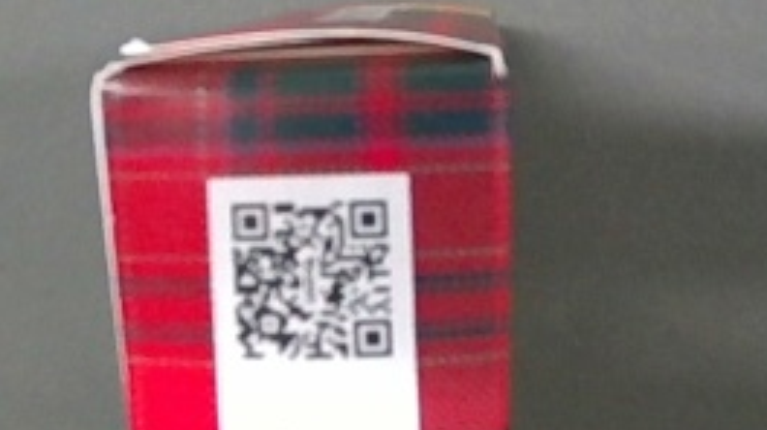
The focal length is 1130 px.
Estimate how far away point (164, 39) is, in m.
0.232
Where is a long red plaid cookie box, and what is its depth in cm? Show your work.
Pixel: (309, 164)
Edges: (131, 419), (507, 385)
Size in the image = √((507 - 131)² + (419 - 385)²) = 378 px
Physical size ≈ 3.8 cm
Depth = focal length · physical size / size in the image = 1130 · 3.8 / 378 = 11.4 cm
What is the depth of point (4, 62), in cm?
23.5
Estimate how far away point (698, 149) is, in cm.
22.8
